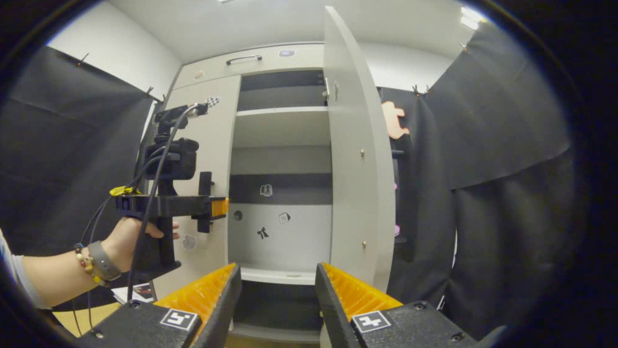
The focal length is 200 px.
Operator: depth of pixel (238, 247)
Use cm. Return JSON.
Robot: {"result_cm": 66.0}
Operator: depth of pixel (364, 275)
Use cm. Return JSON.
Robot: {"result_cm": 15.8}
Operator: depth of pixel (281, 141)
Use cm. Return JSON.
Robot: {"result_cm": 65.7}
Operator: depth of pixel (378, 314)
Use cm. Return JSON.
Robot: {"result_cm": 6.4}
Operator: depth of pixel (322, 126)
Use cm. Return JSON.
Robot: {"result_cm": 53.0}
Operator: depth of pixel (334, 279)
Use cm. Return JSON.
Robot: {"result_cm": 11.7}
